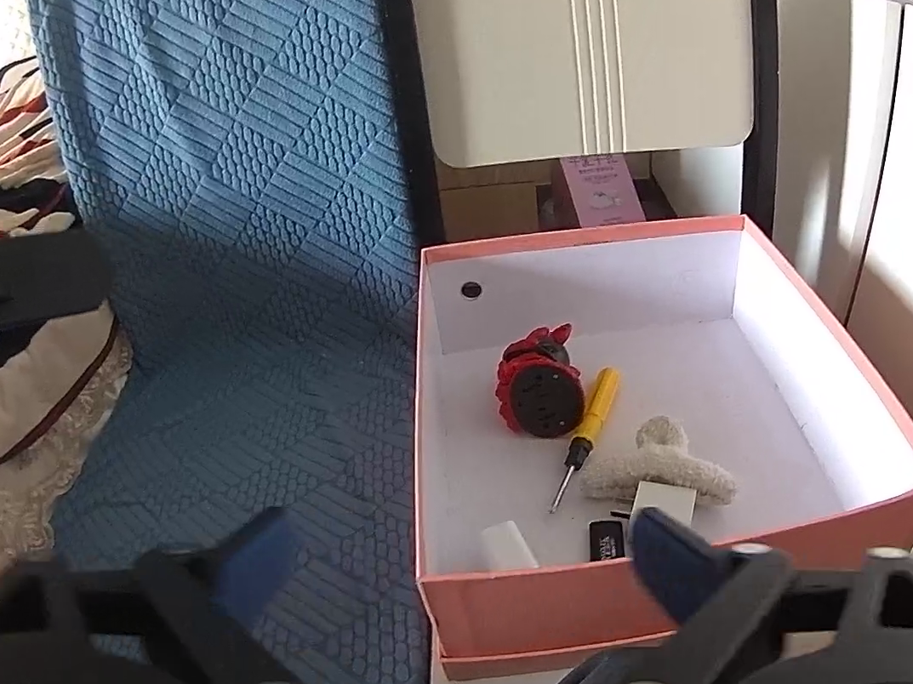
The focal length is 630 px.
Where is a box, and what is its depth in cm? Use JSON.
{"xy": [591, 187], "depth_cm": 141.7}
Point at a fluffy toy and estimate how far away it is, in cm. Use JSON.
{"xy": [663, 456], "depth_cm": 43.1}
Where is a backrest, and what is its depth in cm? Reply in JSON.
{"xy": [204, 2], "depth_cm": 45.9}
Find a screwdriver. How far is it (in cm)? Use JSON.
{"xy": [606, 387], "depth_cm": 53.3}
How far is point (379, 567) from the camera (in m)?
0.438
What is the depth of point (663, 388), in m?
0.544
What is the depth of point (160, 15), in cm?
46.5
